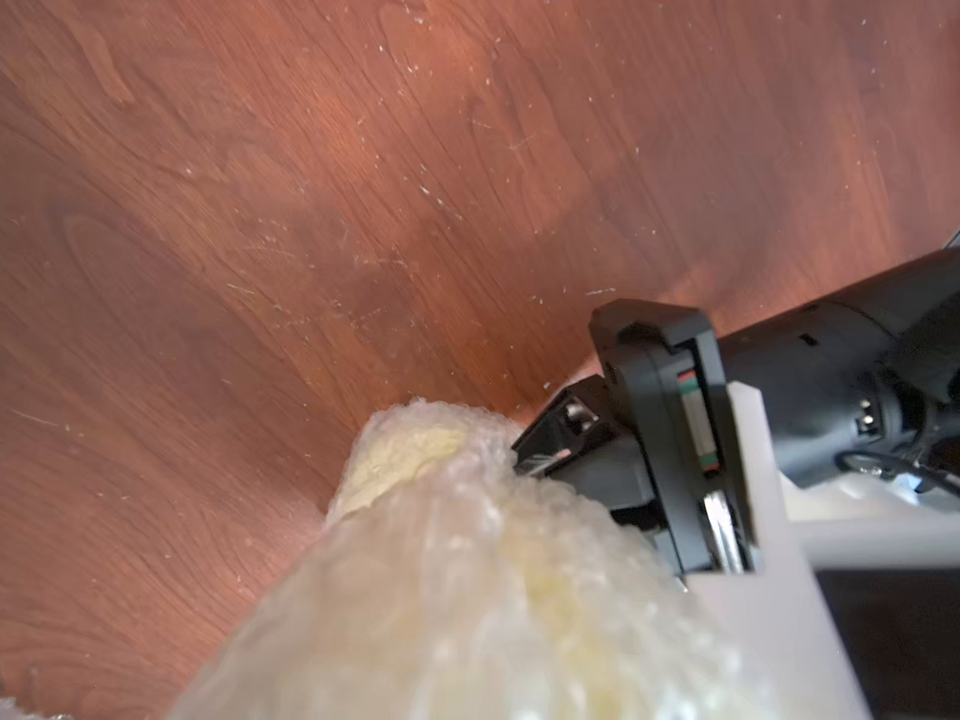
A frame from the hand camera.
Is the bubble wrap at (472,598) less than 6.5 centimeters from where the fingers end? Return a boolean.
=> true
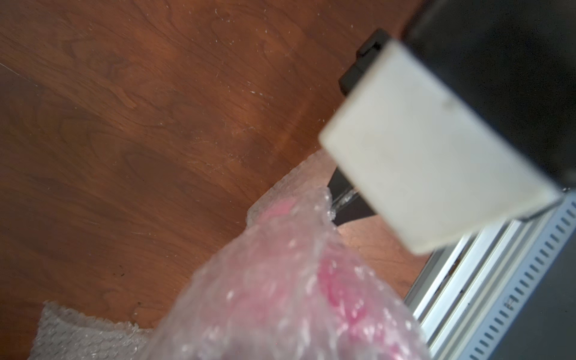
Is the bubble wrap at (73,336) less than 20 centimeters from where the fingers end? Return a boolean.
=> false
